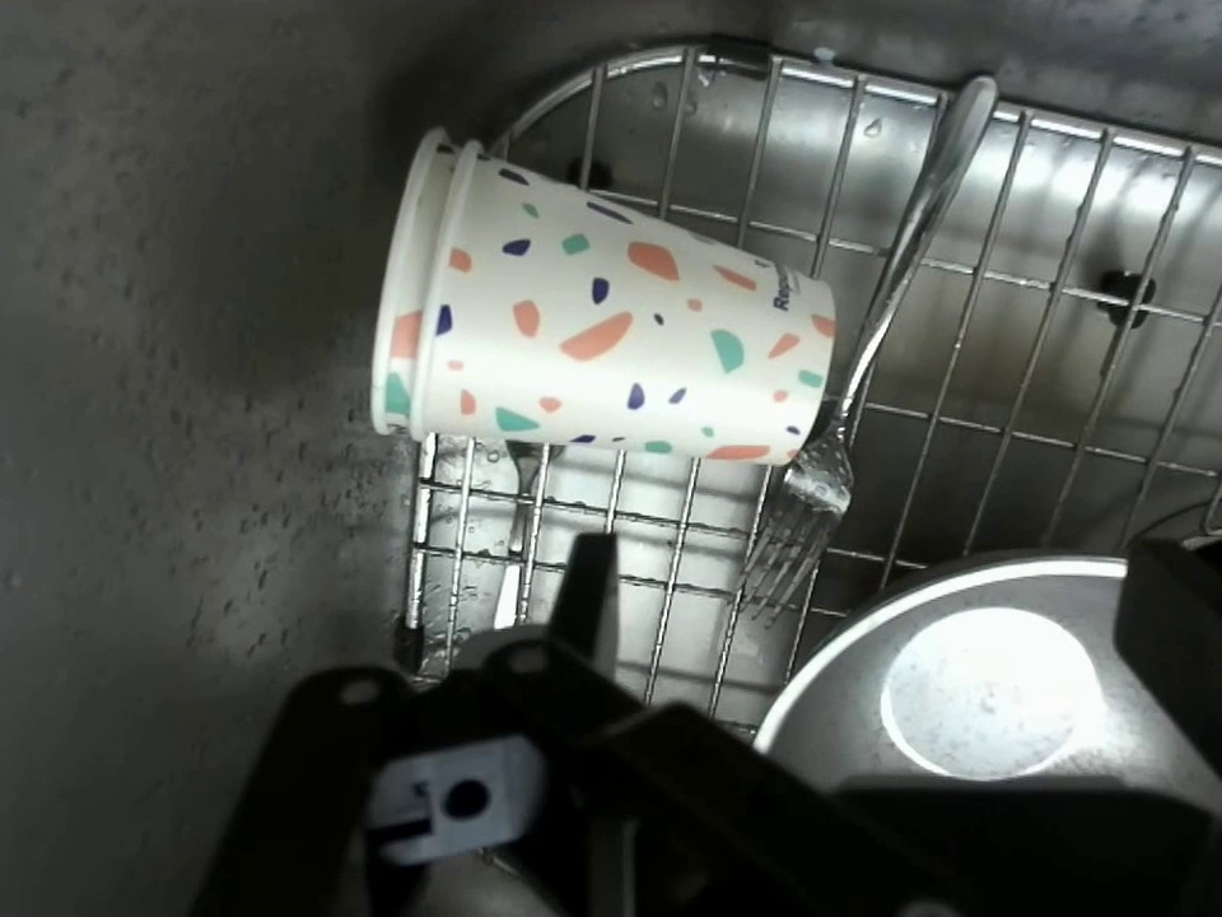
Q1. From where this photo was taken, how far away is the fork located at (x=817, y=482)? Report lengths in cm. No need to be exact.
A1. ~34 centimeters.

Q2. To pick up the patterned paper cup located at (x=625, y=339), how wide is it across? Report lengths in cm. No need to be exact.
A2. ~6 centimeters.

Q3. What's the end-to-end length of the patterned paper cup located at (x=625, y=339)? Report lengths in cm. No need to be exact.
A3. ~11 centimeters.

